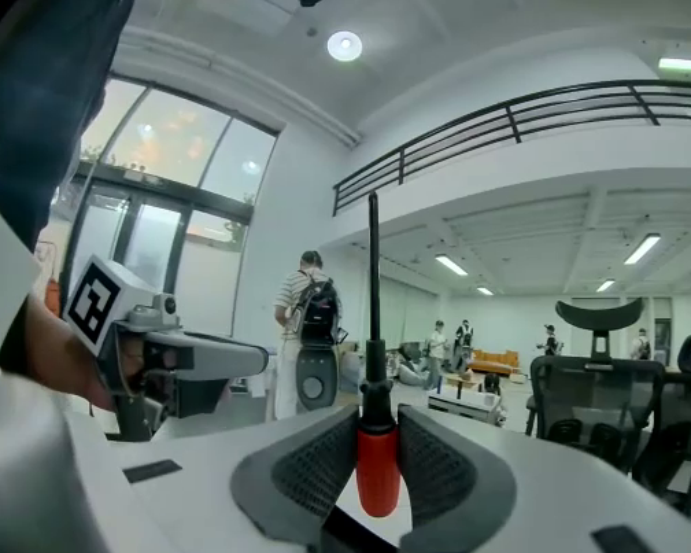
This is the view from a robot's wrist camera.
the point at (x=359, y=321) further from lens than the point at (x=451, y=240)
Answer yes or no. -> Yes
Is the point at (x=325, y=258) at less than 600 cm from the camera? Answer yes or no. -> Yes
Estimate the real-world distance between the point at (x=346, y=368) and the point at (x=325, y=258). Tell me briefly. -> 212 cm
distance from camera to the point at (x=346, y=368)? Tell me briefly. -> It's 373 cm away.
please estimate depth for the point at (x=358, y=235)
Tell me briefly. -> 319 cm or so.
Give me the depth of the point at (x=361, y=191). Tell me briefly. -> Around 349 cm.
